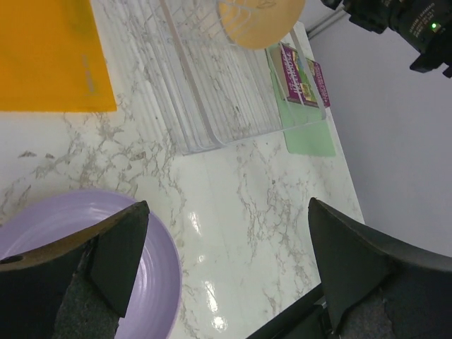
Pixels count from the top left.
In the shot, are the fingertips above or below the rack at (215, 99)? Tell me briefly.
In the shot, the fingertips are below the rack at (215, 99).
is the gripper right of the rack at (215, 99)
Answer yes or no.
Yes.
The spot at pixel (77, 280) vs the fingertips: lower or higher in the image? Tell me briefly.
In the image, the spot at pixel (77, 280) appears lower than the fingertips.
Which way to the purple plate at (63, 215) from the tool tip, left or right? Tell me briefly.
Left, judging by the image.
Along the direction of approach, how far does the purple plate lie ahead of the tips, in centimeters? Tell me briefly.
Something like 7.7 cm.
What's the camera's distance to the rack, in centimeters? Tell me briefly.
Somewhere near 51.4 cm.
